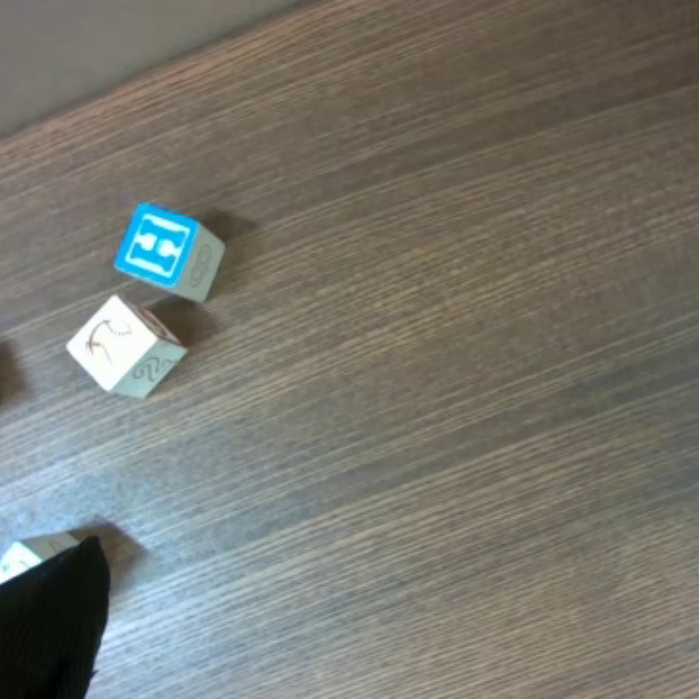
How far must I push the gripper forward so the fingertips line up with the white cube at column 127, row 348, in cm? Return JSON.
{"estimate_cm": 16.3}
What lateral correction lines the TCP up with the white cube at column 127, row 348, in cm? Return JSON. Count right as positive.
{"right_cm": -11.9}
